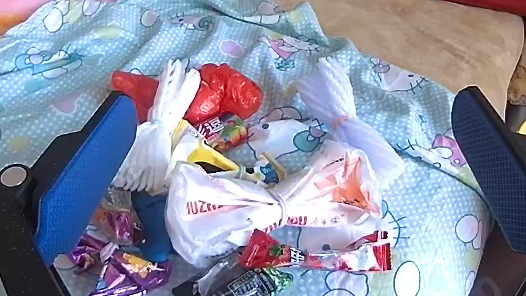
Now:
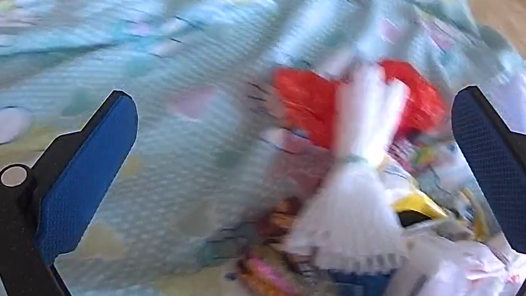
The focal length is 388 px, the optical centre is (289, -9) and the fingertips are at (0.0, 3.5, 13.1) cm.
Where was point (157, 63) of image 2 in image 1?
[47, 82]
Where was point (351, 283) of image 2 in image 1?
[144, 206]
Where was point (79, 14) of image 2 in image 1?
out of view
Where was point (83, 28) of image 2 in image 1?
out of view
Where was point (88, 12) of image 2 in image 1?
[0, 50]
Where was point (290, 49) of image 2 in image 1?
[139, 65]
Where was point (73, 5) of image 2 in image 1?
out of view
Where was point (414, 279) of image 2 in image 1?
[169, 199]
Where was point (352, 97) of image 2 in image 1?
[158, 84]
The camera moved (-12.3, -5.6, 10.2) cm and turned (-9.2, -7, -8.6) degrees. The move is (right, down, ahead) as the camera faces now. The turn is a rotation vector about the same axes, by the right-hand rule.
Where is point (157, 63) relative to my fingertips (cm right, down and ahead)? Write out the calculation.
Match in image 1: (47, 82)
Lens distortion: too large to triangulate
Depth ≈ 29.7 cm
Right of the camera ≈ -10.7 cm
Down from the camera ≈ 5.8 cm
From the fingertips = (right, down, depth) − fingertips = (-10.7, 5.8, 29.7) − (0.0, 3.5, 13.1) = (-10.7, 2.3, 16.6) cm
Would the fingertips close on that exact spot? no
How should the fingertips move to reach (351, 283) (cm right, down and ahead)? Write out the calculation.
Match in image 1: (144, 206)
Lens distortion: too large to triangulate
Depth ≈ 15.4 cm
Right of the camera ≈ 3.2 cm
Down from the camera ≈ 14.9 cm
From the fingertips = (right, down, depth) − fingertips = (3.2, 14.9, 15.4) − (0.0, 3.5, 13.1) = (3.2, 11.4, 2.3) cm
Would the fingertips close on that exact spot? no
